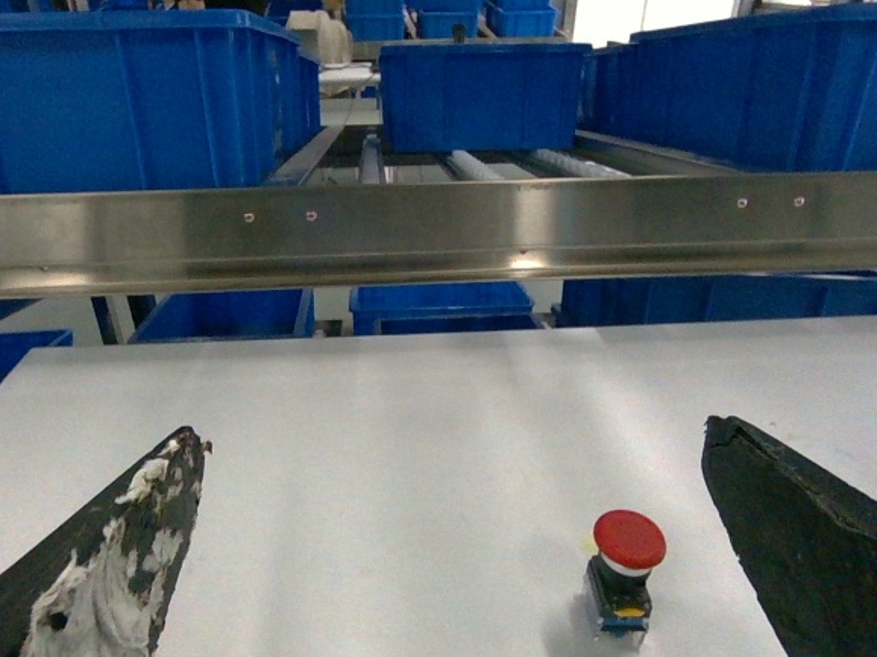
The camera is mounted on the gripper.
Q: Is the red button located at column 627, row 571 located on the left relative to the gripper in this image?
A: No
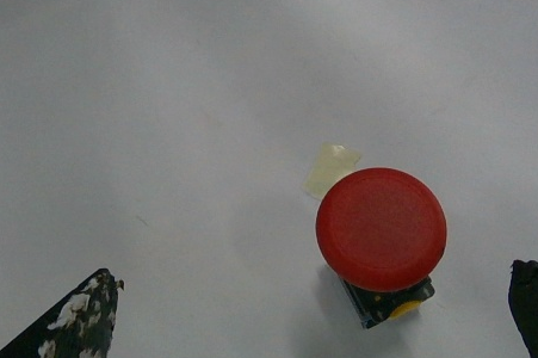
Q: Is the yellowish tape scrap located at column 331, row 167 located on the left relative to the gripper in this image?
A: No
